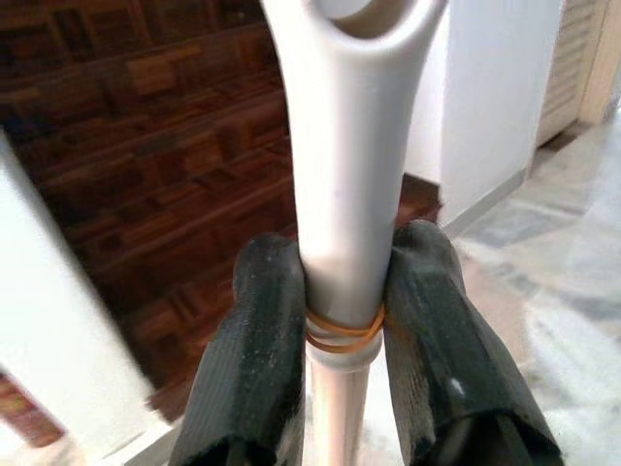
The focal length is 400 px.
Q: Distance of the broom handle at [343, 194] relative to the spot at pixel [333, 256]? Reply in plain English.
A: As the crow flies, the spot at pixel [333, 256] to the broom handle at [343, 194] is 0.014m.
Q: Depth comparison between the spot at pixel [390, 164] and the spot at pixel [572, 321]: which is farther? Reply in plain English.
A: Of the spot at pixel [390, 164] and the spot at pixel [572, 321], the more distant from the viewpoint is the spot at pixel [572, 321].
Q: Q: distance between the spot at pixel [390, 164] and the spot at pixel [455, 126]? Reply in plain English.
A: The segment joining the spot at pixel [390, 164] and the spot at pixel [455, 126] has a length of 1.075m.
